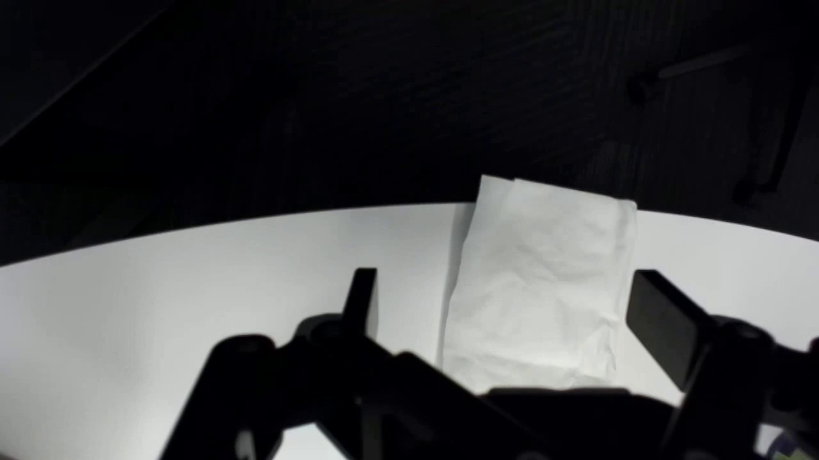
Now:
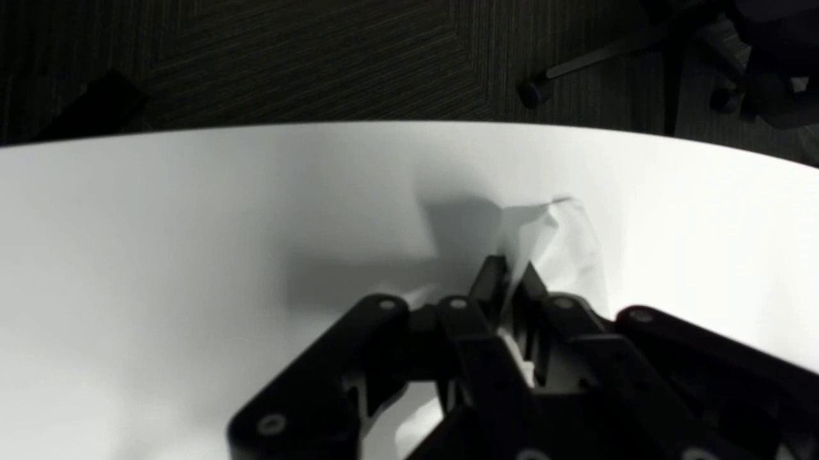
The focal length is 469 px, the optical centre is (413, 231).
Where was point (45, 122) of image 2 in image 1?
[219, 95]
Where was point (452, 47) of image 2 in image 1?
[566, 40]
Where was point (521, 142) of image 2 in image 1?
[584, 218]
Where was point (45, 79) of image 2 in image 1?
[221, 60]
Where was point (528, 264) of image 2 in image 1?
moved
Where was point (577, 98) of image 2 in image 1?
[690, 96]
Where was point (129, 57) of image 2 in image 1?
[283, 43]
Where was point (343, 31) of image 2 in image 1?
[464, 23]
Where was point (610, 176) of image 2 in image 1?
[646, 243]
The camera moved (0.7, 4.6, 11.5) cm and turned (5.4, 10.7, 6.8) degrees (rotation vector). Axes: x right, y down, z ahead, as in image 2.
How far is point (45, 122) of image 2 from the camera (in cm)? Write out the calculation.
Same point in image 1: (219, 95)
Lens distortion: small
With the camera's turn undone = (219, 95) rotated by (-5.4, -10.7, -6.8) degrees = (98, 161)
Parallax in x = 98 - 45 = 53 px
Pixels from centre = 98 - 413 = -315 px
Depth = (focal length × move right - pixels from centre × move ahead) / parallax = (469 × 0.7 - (-315) × 11.5) / 53 = (328.3 - (-3622.5)) / 53 = 3950.8 / 53 = 74.5 cm
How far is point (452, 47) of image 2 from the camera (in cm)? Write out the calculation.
Same point in image 1: (566, 40)
Lens distortion: small
With the camera's turn undone = (566, 40) rotated by (-5.4, -10.7, -6.8) degrees = (451, 85)
Parallax in y = 85 - 47 = 38 px
Pixels from centre = 85 - 231 = -146 px
Depth = (focal length × move down - pixels from centre × move ahead) / parallax = (469 × 4.6 - (-146) × 11.5) / 38 = (2157.4 - (-1679)) / 38 = 3836.4 / 38 = 101.0 cm
